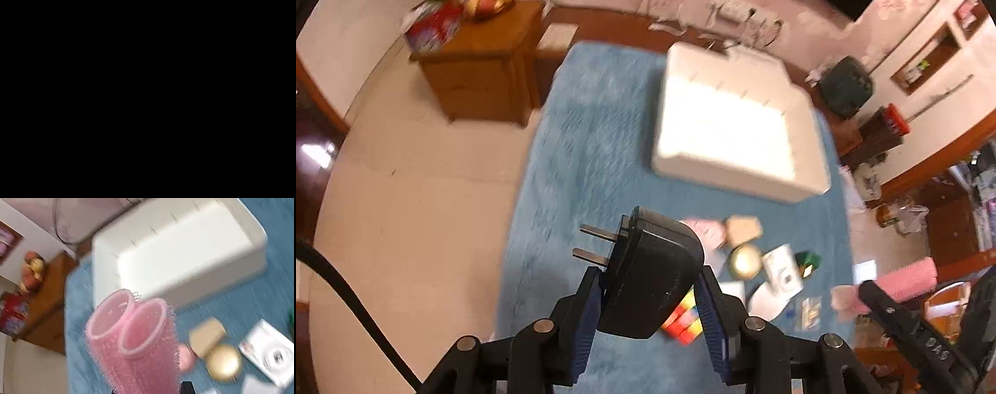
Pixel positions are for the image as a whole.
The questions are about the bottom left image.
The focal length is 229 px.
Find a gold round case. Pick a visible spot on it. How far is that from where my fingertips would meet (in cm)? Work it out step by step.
Where the fingertips would meet: pixel (155, 393), depth ≈ 12.9 cm
Gold round case: pixel (224, 362), depth ≈ 31.7 cm
Forward = object depth - fingertip depth = 31.7 - 12.9 = 18.8 cm
Right of the fingertips ≈ 10.2 cm
Down from the fingertips ≈ 1.1 cm
Total distance = sqrt(forward^2 + right^2 + down^2) = sqrt(18.8^2 + 10.2^2 + 1.1^2) = 21.4 cm
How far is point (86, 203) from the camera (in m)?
1.113
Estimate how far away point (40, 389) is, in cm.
163.0
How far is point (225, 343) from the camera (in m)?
0.344
